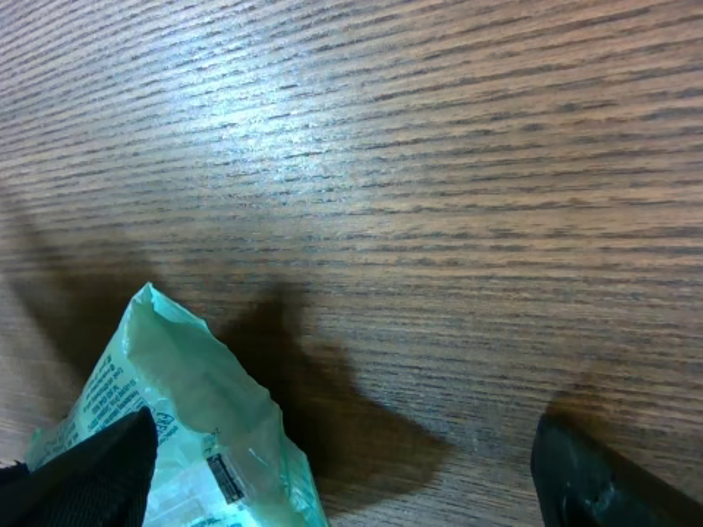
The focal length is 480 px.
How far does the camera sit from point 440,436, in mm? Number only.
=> 107
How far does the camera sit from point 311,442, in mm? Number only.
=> 124
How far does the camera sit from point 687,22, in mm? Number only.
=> 73
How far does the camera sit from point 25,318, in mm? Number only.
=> 167
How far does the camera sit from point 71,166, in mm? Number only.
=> 139
